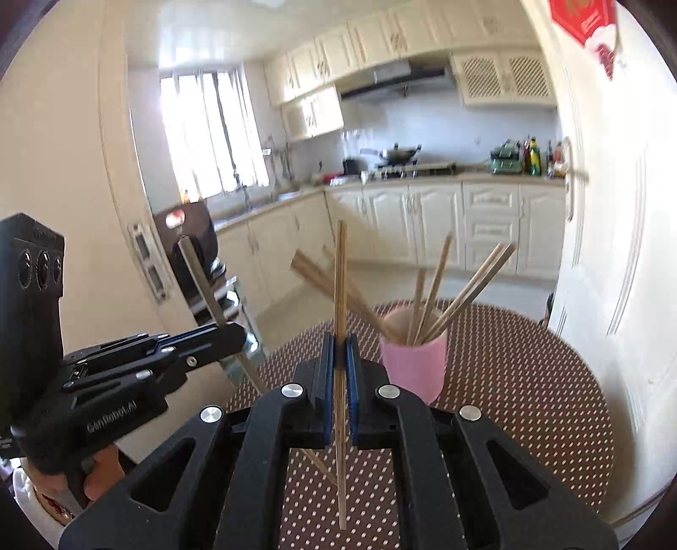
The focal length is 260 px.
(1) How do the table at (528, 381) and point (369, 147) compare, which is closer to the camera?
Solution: the table at (528, 381)
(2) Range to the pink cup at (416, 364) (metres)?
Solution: 0.27 m
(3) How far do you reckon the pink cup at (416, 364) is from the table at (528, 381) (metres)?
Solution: 0.18 m
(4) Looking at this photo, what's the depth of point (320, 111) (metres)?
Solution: 2.10 m
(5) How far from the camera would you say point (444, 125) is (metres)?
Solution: 1.78 m
